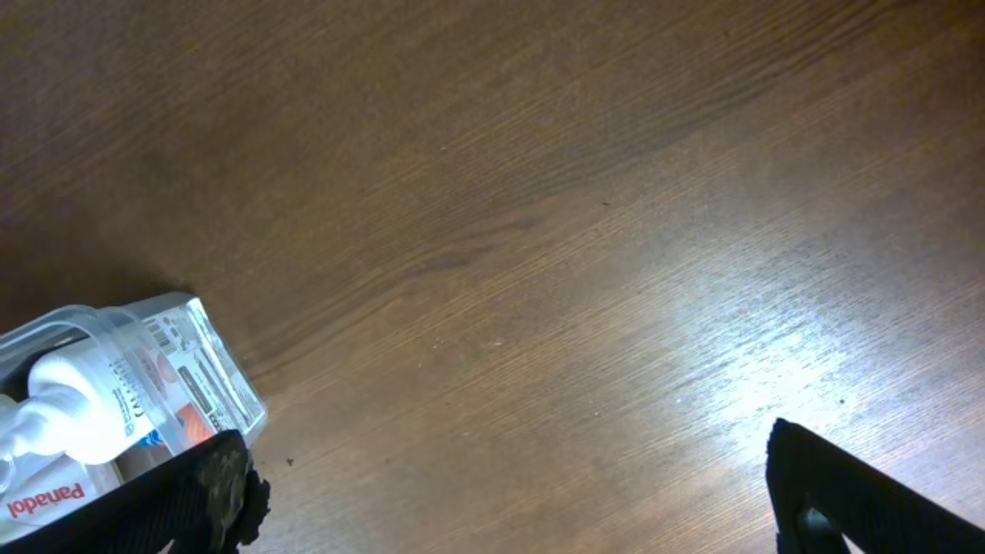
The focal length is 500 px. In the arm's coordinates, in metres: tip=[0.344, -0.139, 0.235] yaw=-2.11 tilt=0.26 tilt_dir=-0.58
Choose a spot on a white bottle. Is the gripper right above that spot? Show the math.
White bottle: pixel (80, 417)
Spot straight below the gripper: (485, 267)
Error right in the picture ≈ -0.198 m
Error up in the picture ≈ -0.062 m
Picture right, in the arm's axes = (cos(yaw), sin(yaw)) = (cos(-2.11), sin(-2.11)) = (-0.513, -0.858)
Picture up, in the arm's axes = (-sin(yaw), cos(yaw)) = (0.858, -0.513)
Move = error right * picture right + error up * picture up = -0.198 * (-0.513, -0.858) + (-0.062) * (0.858, -0.513) = (0.048, 0.202) m
Target = tip + move = (0.344, -0.139) + (0.048, 0.202) = (0.392, 0.063) m
Distance to move = sqrt(0.048^2 + 0.202^2) = 0.208 m
Lined up (within 0.02 m)? 0.208 >= 0.02, so no
